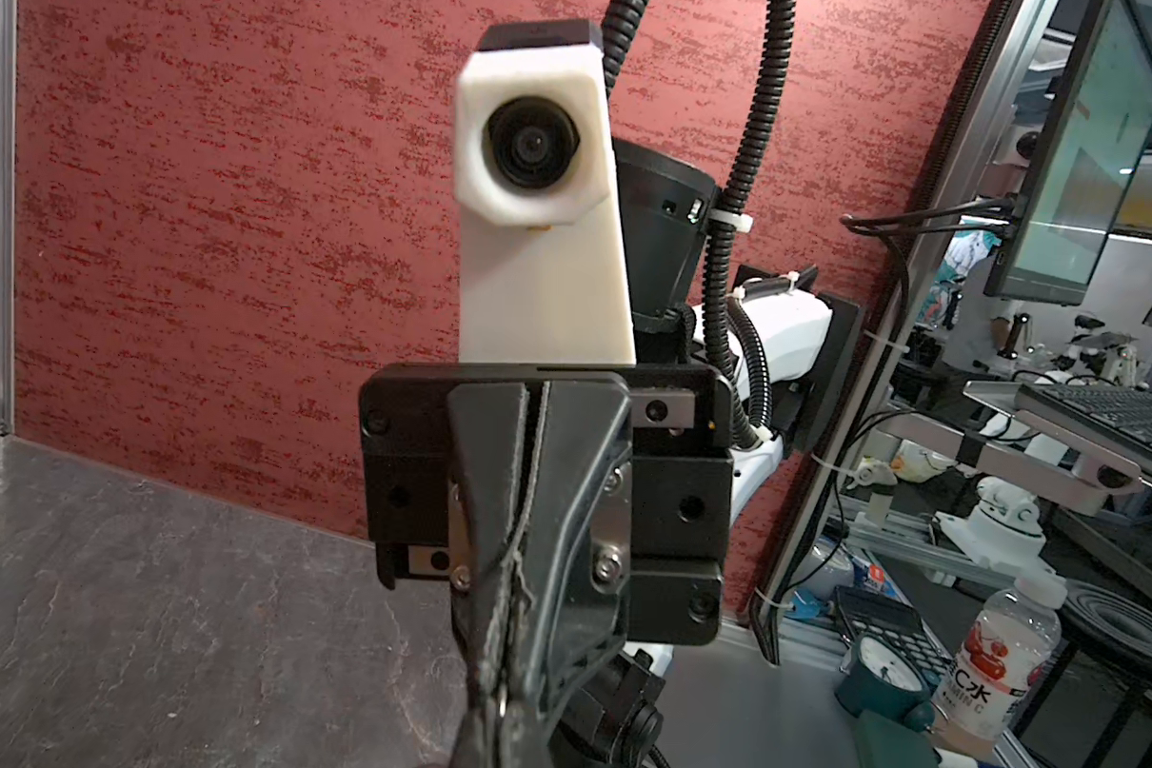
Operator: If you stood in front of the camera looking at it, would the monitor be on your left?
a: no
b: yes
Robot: b
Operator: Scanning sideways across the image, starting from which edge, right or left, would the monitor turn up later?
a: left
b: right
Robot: a
